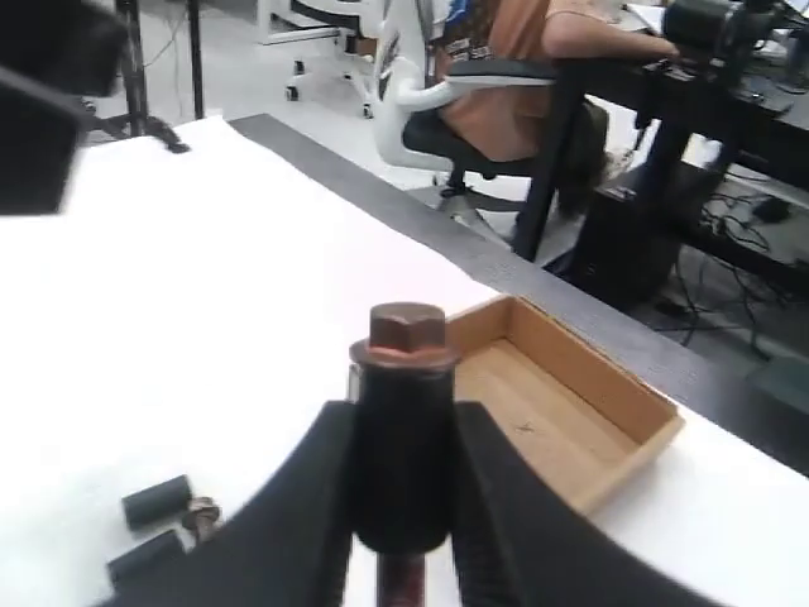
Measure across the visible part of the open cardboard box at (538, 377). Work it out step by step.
Physical size ≈ 15.9 cm
Edge pixels: (467, 311), (637, 470)
Size in the image = √((637 − 467)² + (470 − 311)²) = 233 px
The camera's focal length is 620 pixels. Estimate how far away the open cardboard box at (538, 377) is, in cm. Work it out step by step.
Depth = focal length × physical size ÷ size in the image = 620 × 15.9 ÷ 233 = 42.3 cm
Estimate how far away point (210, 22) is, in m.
3.94
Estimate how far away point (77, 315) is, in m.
0.47
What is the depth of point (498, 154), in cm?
165.0
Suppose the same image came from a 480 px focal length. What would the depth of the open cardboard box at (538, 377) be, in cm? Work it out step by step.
Depth = focal length × physical size ÷ size in the image = 480 × 15.9 ÷ 233 = 32.8 cm
